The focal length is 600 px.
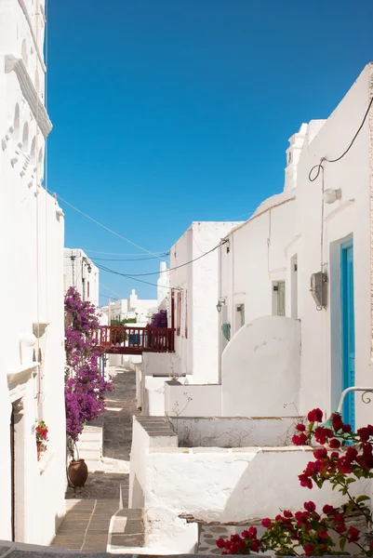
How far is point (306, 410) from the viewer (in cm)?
671

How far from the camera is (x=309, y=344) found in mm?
6652

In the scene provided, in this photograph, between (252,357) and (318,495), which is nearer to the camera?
(318,495)

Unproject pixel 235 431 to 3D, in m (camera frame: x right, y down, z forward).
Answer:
(0.45, 1.41, 5.52)

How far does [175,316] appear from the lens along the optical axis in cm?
2142

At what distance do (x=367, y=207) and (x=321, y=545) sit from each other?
7.90 ft

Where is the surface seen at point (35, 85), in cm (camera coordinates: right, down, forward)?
(-195, -251, 775)

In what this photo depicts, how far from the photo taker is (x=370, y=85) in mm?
4441

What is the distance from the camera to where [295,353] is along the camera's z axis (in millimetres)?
7184

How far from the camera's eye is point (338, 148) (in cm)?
543

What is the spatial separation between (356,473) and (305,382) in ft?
12.2

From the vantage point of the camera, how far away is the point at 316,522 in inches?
133

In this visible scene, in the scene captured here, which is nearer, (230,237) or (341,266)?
(341,266)

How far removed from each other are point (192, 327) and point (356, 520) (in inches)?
487

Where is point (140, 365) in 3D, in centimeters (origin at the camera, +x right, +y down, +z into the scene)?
(-169, 323, 2228)

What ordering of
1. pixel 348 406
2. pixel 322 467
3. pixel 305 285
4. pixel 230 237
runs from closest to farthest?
pixel 322 467 < pixel 348 406 < pixel 305 285 < pixel 230 237

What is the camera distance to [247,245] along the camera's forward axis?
39.0 feet

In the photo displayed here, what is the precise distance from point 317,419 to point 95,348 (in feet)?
38.0

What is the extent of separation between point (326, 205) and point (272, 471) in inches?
104

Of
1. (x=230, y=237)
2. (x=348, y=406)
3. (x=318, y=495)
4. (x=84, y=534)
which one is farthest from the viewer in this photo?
(x=230, y=237)

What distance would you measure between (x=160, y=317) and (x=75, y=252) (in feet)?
26.6

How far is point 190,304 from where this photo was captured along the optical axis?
16.9m

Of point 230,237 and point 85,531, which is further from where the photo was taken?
point 230,237
